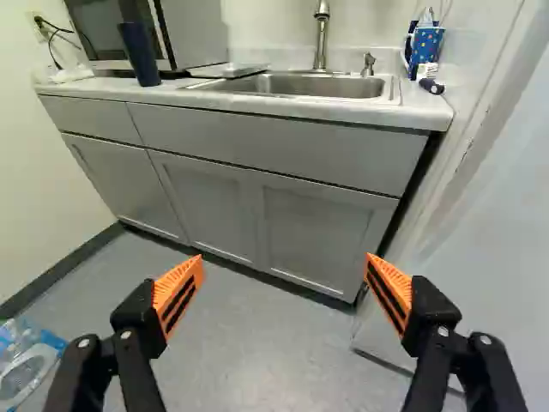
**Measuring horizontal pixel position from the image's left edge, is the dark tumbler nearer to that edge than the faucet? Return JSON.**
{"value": "yes"}

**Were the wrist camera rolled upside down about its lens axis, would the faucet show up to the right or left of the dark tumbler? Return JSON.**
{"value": "left"}

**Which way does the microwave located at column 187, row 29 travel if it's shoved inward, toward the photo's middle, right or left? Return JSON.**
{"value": "right"}

